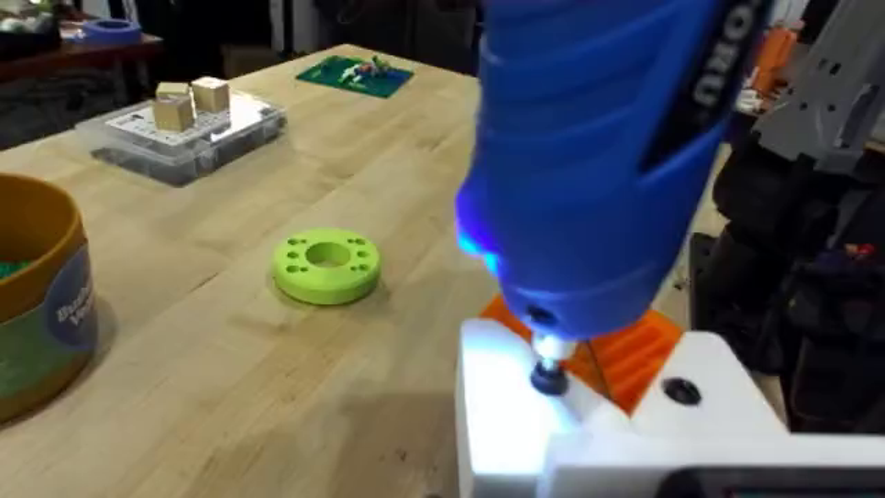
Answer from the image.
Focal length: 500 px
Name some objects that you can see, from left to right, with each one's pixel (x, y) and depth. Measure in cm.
1. brown cylindrical container: [40, 224]; 32.5 cm
2. blue tape roll: [94, 31]; 122.8 cm
3. clear plastic organizer box: [130, 139]; 52.3 cm
4. wooden cube: [165, 89]; 54.7 cm
5. wooden cube: [176, 114]; 53.1 cm
6. wooden cube: [210, 94]; 57.9 cm
7. lime green disc: [327, 266]; 43.5 cm
8. green square baseplate: [329, 72]; 87.1 cm

